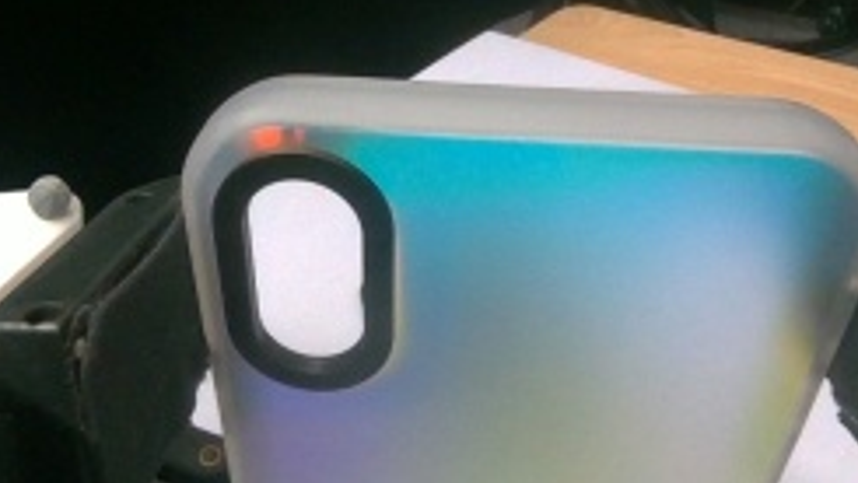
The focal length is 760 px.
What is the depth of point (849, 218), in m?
0.071
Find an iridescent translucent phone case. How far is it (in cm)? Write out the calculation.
Location: (530, 449)
Edges: (208, 337), (838, 337)
Apparent size = 838 - 208 = 630 px
True size ~ 6.5 cm
Distance = focal length * true size / apparent size = 760 * 6.5 / 630 = 7.8 cm
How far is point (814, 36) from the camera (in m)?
1.586
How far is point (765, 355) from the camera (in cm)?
7.9
